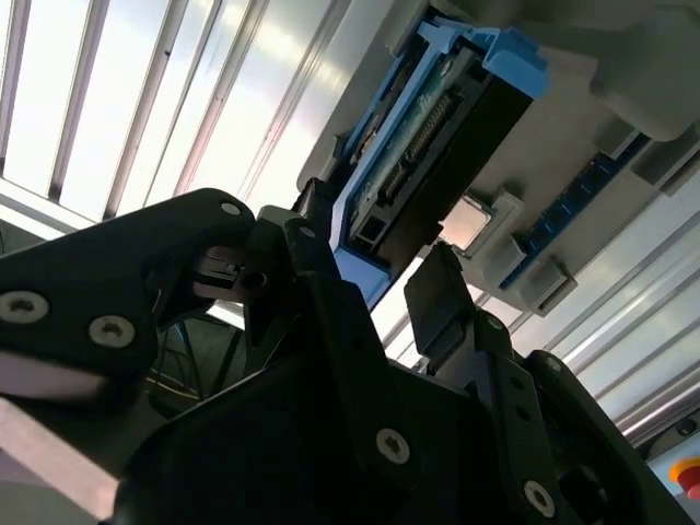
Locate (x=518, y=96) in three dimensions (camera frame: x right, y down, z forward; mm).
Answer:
(46, -44, 117)

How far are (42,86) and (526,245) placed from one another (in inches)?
13.13

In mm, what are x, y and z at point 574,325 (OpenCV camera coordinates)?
(187, 53, 355)

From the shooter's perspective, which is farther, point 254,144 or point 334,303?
point 254,144

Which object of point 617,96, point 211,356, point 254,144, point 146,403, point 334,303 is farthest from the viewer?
point 211,356

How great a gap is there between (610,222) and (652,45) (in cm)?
20.5

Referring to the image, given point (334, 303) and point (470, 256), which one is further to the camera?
point (470, 256)

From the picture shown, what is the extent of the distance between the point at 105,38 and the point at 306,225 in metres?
0.232

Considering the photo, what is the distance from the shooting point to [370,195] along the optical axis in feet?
0.474

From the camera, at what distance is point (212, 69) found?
26.5cm

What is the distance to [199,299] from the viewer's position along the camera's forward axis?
0.098 metres

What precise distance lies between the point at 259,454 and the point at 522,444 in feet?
0.153

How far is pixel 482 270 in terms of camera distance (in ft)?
1.037

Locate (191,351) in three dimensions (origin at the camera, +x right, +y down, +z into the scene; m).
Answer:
(-0.514, 0.300, 1.427)

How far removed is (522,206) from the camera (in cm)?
28.1

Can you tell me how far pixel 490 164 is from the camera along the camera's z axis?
0.279 m

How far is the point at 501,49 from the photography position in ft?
0.344

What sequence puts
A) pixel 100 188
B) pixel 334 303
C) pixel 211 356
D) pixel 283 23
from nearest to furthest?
pixel 334 303 < pixel 283 23 < pixel 100 188 < pixel 211 356

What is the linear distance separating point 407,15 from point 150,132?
17.9cm

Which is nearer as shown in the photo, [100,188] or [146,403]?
[146,403]

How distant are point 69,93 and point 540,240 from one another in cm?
32.0

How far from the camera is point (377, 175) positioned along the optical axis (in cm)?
14.8

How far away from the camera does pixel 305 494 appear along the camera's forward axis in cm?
6.0
